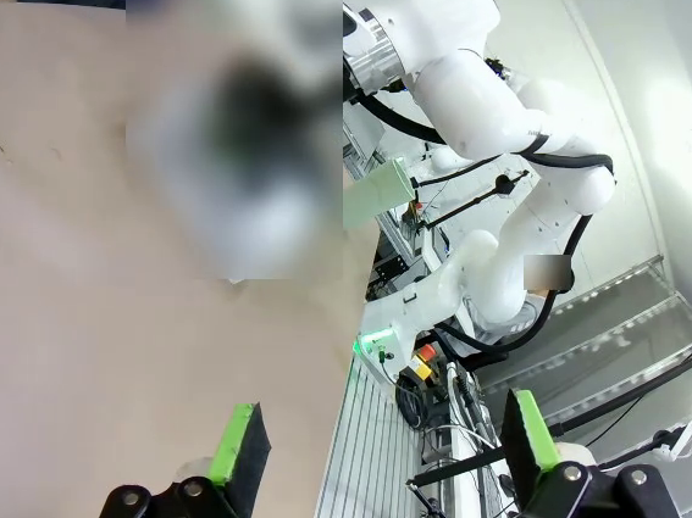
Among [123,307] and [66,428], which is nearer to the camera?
[66,428]

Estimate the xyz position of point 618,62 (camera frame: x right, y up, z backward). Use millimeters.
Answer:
(2040, 1500, -2664)

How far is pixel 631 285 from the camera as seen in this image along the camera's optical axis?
11.636 feet

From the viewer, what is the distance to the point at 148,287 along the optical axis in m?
0.35

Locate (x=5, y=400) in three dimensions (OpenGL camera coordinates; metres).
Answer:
(-0.199, -0.080, -0.194)

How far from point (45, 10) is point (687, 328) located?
418.8cm

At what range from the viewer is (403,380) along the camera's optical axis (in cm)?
114.5

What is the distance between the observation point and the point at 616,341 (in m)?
3.27

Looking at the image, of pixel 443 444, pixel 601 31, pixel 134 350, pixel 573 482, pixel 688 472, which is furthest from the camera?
pixel 601 31

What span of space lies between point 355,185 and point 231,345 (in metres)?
0.49

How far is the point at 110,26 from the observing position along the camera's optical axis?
0.45 metres

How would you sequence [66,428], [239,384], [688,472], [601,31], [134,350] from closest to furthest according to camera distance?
[66,428], [134,350], [239,384], [688,472], [601,31]

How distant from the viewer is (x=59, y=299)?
10.33 inches

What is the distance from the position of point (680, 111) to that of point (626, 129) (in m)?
0.77

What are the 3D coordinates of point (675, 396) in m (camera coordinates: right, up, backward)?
(2.345, -0.961, -2.417)

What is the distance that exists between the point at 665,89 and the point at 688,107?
0.761 feet

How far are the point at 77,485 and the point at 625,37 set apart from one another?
3497mm

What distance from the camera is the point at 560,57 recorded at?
2938mm

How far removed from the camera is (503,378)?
367.9 cm

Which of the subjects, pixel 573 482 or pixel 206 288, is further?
pixel 206 288

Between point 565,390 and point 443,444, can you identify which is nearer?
point 443,444

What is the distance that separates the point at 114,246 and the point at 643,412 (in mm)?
3323

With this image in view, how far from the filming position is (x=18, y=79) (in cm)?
28.7
